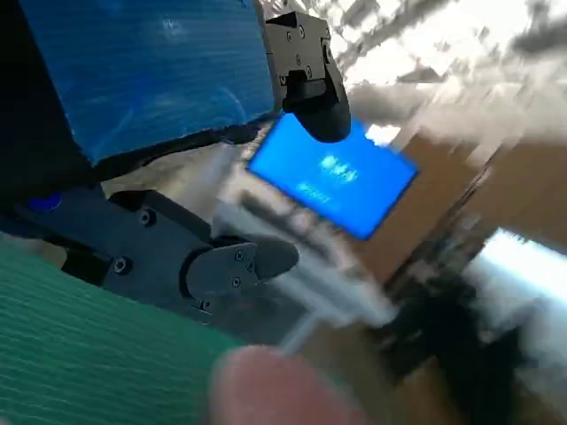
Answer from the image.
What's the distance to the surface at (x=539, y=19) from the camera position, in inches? ~106 in
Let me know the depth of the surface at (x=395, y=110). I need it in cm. ~390 cm
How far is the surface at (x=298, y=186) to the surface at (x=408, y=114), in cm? ~303 cm
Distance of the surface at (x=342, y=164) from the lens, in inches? ~52 in
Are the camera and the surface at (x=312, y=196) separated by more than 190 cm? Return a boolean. false
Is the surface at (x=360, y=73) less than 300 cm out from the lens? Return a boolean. false
